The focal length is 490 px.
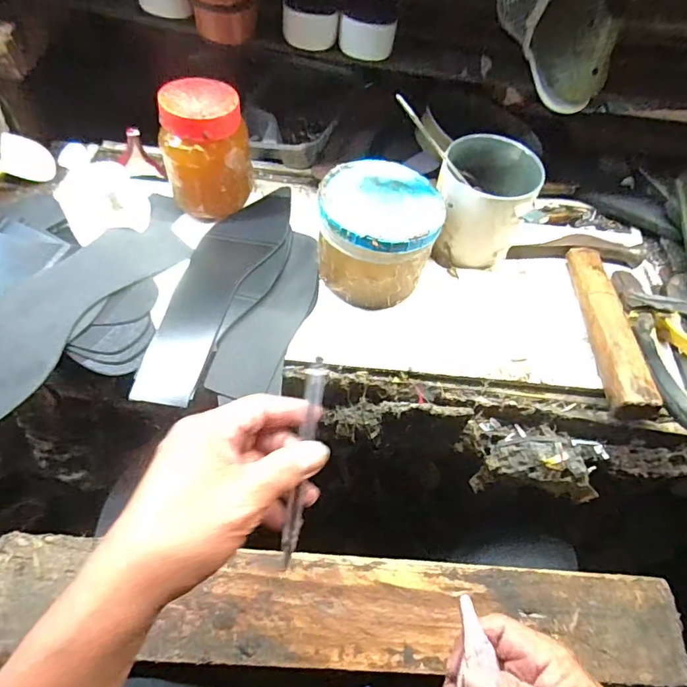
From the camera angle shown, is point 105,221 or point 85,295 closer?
point 85,295

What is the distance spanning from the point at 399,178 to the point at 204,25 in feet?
0.783

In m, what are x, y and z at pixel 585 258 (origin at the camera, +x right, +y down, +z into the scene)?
(0.235, -0.082, 0.473)

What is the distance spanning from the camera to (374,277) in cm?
41.0

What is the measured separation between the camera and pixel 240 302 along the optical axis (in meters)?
0.428

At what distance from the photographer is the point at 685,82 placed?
669mm

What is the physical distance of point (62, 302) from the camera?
410 mm

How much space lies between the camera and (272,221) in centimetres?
48.9

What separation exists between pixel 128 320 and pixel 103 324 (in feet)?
0.063

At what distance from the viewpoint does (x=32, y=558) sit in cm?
42.2

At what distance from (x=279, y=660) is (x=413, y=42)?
68.2 centimetres

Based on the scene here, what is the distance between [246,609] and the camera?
424 millimetres

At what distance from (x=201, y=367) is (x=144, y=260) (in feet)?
0.431

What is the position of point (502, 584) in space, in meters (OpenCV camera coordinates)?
(0.147, 0.223, 0.451)

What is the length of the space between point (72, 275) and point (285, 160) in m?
0.259

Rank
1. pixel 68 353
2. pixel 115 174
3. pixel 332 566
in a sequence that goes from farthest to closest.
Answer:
pixel 115 174 → pixel 332 566 → pixel 68 353

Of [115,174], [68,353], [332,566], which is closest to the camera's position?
[68,353]

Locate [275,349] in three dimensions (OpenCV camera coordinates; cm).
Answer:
(-5.8, 0.5, 41.2)

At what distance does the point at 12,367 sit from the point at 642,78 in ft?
2.889

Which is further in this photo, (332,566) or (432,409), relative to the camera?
(332,566)

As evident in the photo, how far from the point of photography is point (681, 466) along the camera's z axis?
44.2cm

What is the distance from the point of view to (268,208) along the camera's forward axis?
0.503 metres

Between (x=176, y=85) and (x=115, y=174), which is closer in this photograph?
(x=176, y=85)
